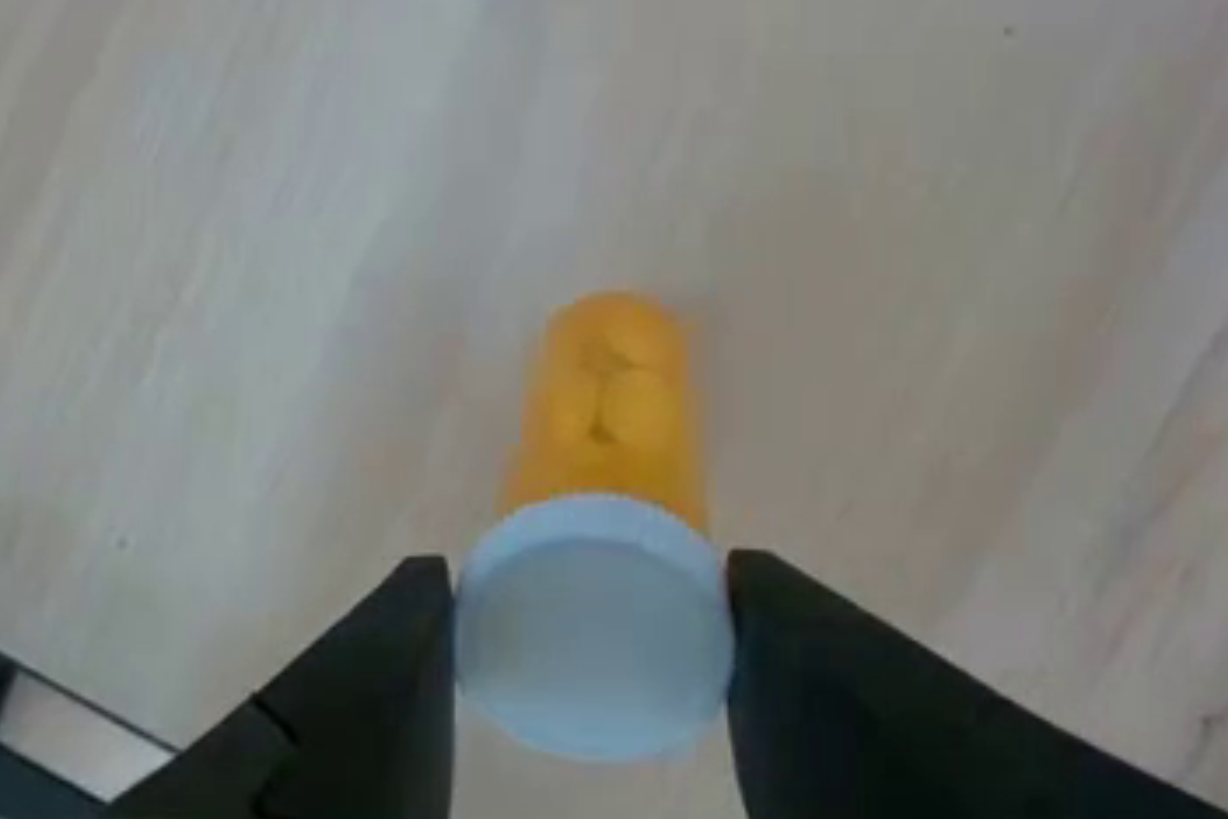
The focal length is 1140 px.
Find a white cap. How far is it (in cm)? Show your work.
Position in the image: (593, 607)
Opposite edges: (594, 495), (594, 757)
Span in pixels = 757 - 495 = 262 px
Real span ≈ 2.4 cm
Depth = focal length · real span / span in pixels = 1140 · 2.4 / 262 = 10.4 cm
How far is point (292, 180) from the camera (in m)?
0.180
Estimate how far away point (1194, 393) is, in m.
0.297
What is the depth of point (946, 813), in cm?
6.2
